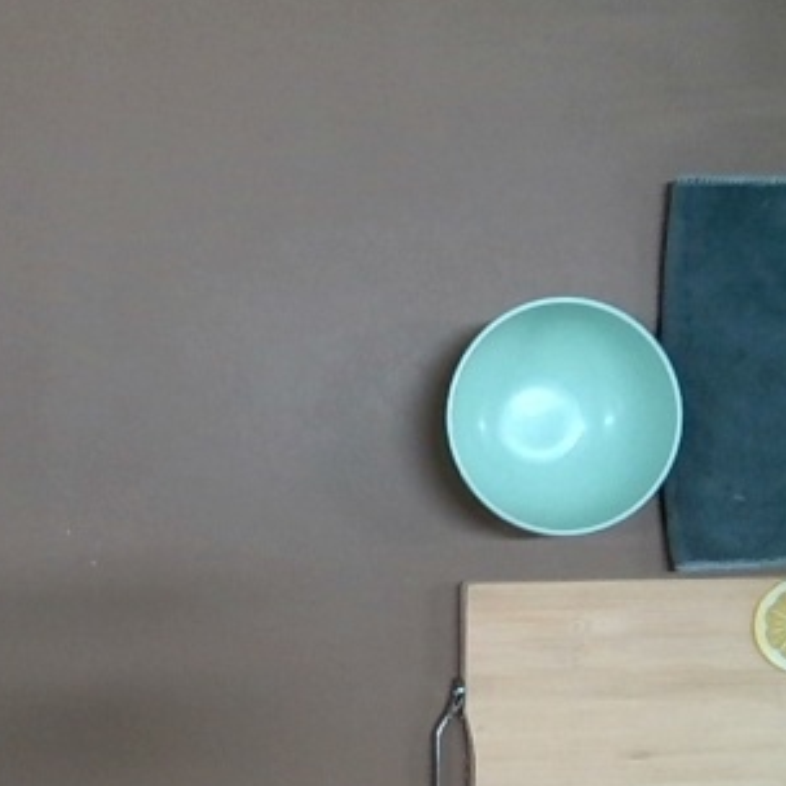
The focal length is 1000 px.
Question: For my lab report, what is the width of the mint-green bowl, in centimetres? A rough figure will do.
Answer: 13 centimeters

Question: What's the depth to the wooden cutting board, in centimetres? A rough figure will do.
Answer: 61 centimeters

